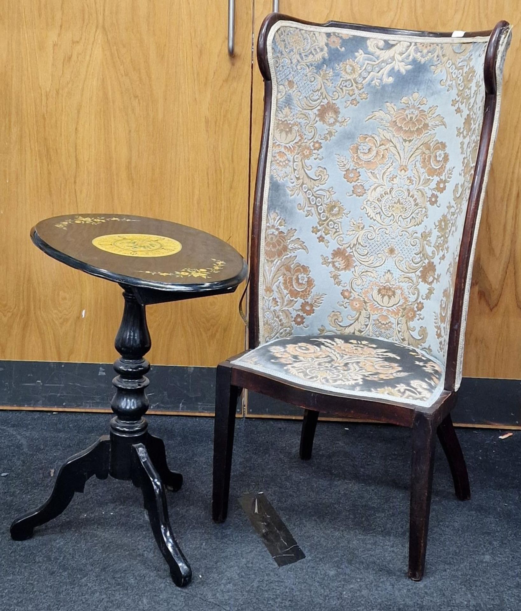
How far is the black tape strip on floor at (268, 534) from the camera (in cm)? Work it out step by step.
Endpoints: (248, 494), (293, 563)
Physical span: about 18.1 cm
Span in pixels = sqrt((293 - 248)^2 + (563 - 494)^2) = 82 px
Focal length: about 610 px
Distance from the camera = focal length * physical span / span in pixels = 610 * 18.1 / 82 = 134.6 cm
